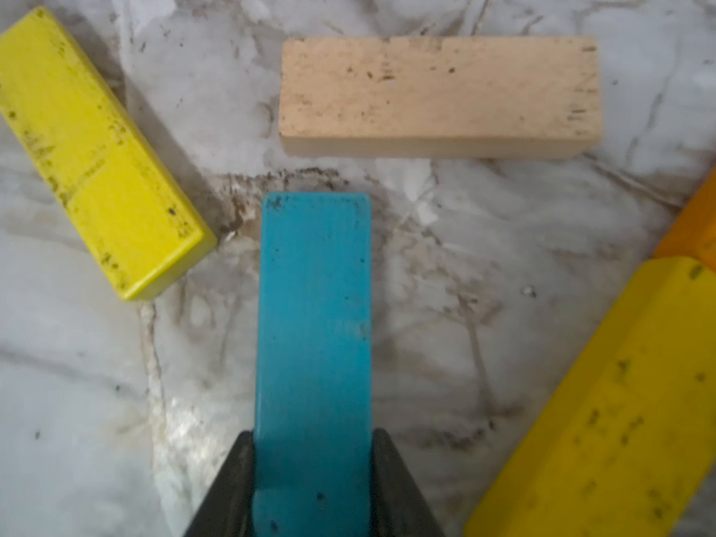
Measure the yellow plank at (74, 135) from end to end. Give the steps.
Actual size ≈ 9.3 cm
Opposite edges: (2, 34), (175, 278)
Size in pixels = sqrt((175 - 2)^2 + (278 - 34)^2) = 299 px
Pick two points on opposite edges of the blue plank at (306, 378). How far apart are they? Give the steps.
Actual size ≈ 2.8 cm
Opposite edges: (257, 378), (370, 380)
Size in pixels = sqrt((370 - 257)^2 + (380 - 378)^2) = 113 px
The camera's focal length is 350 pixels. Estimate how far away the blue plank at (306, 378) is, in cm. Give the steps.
Depth = focal length * actual size / size in pixels = 350 * 2.8 / 113 = 8.7 cm
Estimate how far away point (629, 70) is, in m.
0.11
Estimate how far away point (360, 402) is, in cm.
8.5
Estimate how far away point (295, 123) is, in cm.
10.0
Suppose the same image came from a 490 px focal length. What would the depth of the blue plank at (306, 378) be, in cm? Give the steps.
Depth = focal length * actual size / size in pixels = 490 * 2.8 / 113 = 12.1 cm
